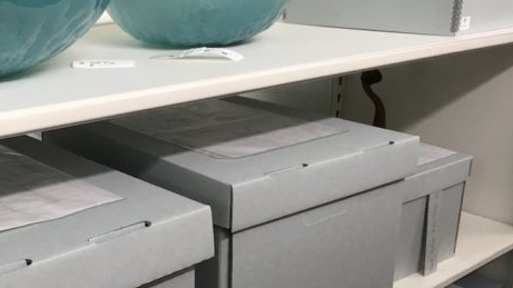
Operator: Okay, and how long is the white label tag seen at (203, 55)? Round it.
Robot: 4 in.
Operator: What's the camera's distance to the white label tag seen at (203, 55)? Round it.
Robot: 43 in.
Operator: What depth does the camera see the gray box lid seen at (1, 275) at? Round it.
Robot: 35 in.
